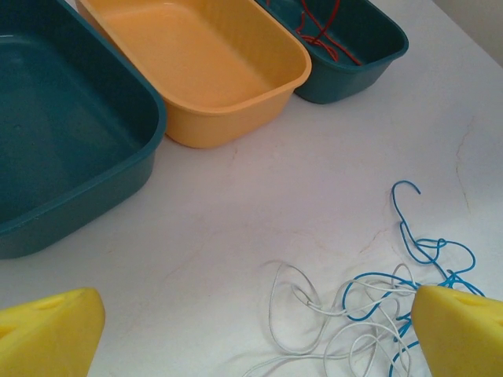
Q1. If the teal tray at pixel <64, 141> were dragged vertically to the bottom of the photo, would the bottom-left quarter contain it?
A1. yes

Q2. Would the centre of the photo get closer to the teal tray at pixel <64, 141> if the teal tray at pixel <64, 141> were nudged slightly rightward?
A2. yes

